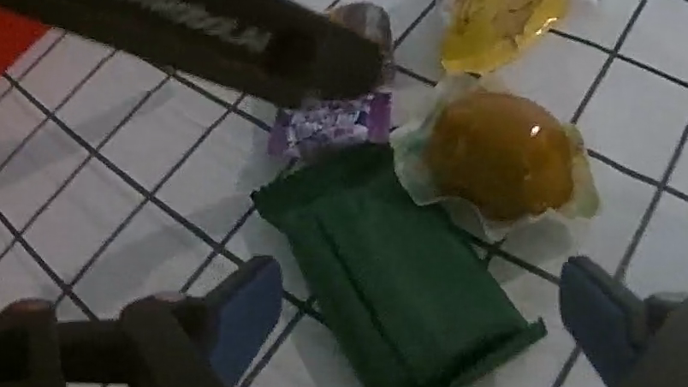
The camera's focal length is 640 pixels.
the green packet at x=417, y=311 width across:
4.7 cm
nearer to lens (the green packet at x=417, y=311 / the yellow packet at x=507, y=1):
The green packet
